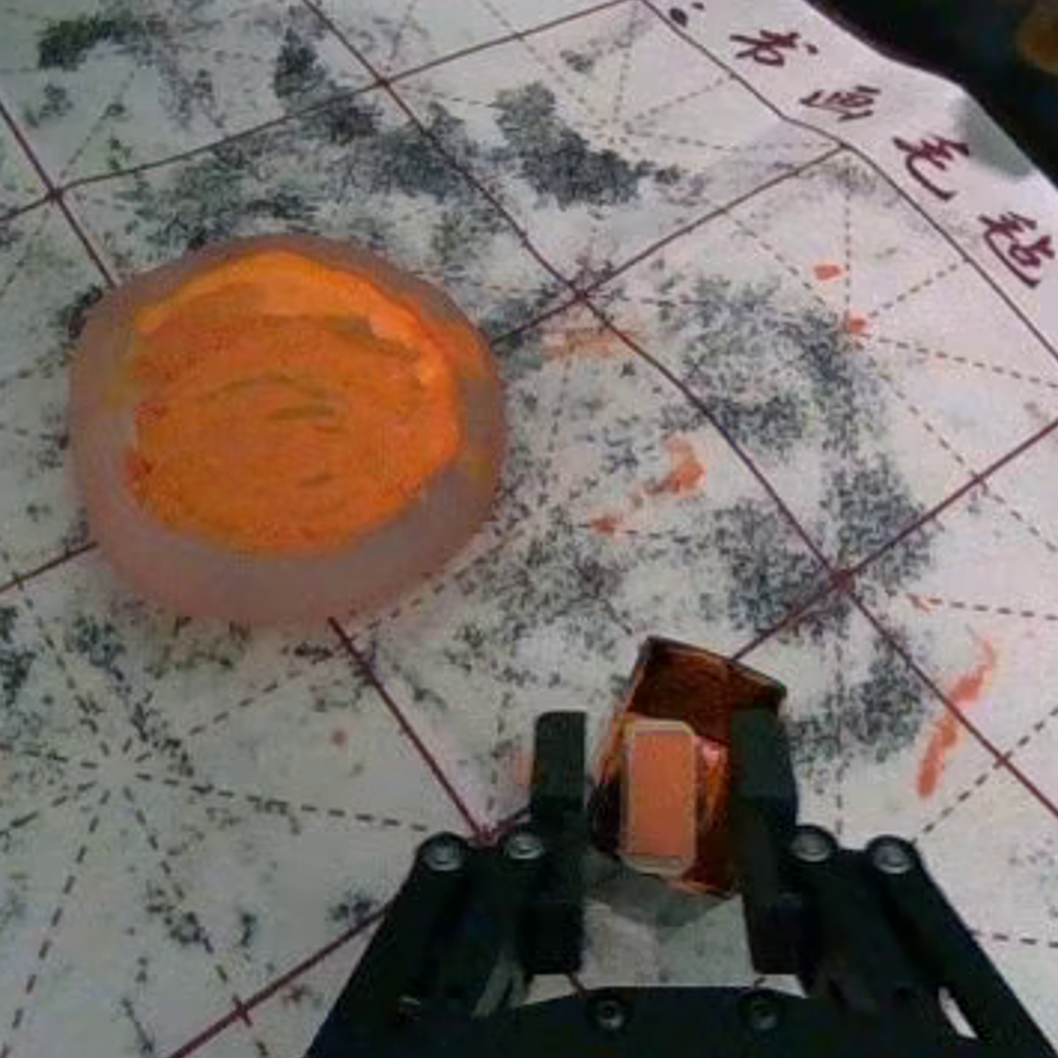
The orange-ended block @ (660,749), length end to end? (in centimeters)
1.9 centimeters
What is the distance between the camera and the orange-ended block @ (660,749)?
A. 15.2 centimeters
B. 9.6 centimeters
A. 15.2 centimeters
